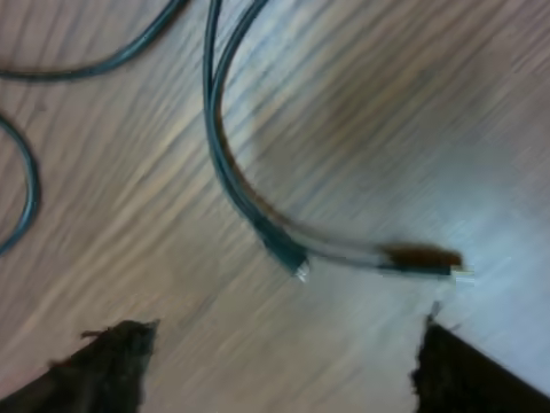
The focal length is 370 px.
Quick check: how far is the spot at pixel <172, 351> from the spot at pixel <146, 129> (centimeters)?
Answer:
14.8 cm or so.
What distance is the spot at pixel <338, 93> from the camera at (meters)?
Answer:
Estimated at 0.174 m.
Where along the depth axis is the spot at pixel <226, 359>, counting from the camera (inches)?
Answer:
Roughly 9.7 in from the viewpoint.
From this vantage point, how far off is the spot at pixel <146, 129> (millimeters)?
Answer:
About 192 mm.
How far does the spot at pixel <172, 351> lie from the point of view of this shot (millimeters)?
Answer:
Roughly 250 mm.
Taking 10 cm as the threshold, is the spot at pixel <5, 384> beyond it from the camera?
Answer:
Yes.
